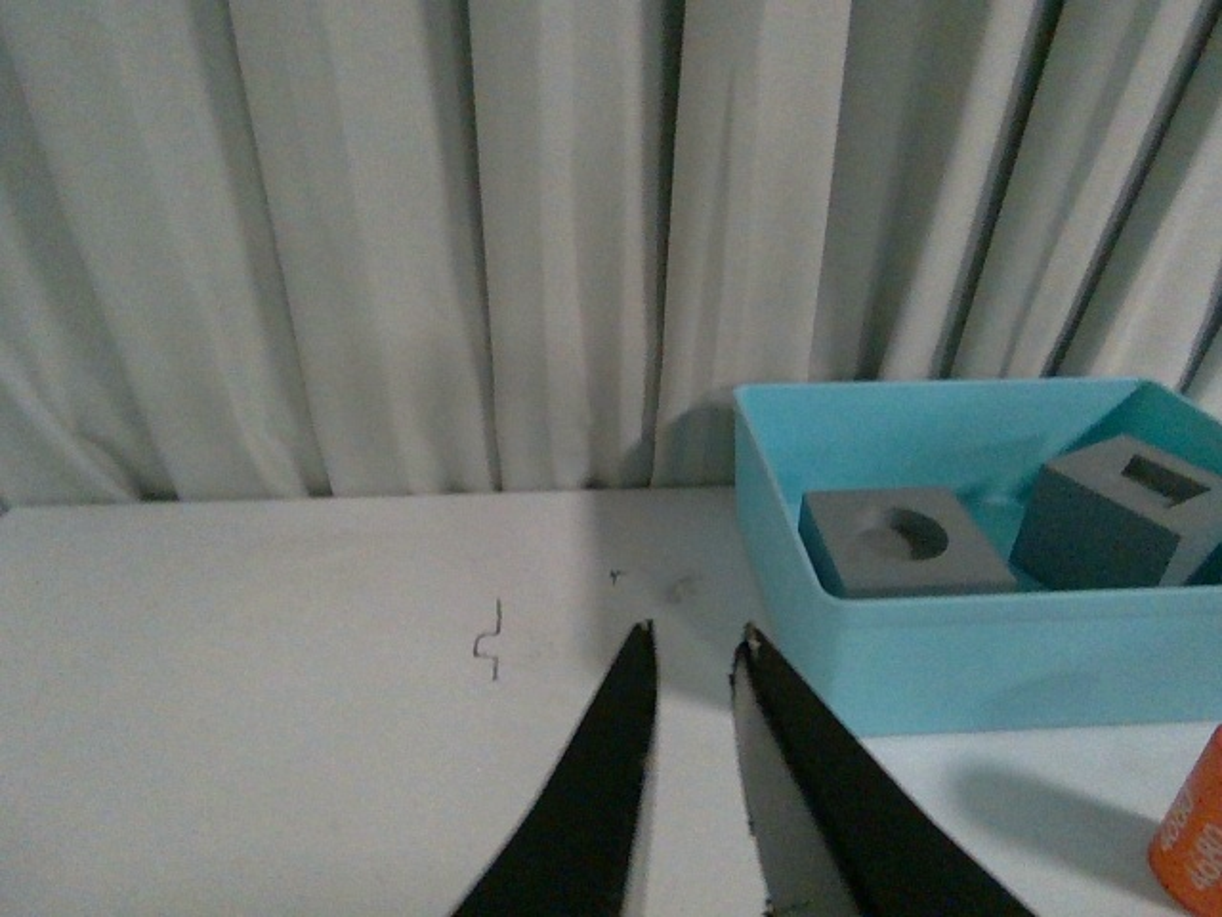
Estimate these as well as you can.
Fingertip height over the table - 0.271 m
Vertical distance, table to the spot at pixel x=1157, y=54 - 0.307 m
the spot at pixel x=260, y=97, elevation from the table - 0.292 m
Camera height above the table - 0.344 m
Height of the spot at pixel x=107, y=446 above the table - 0.051 m
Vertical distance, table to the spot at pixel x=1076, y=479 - 0.084 m
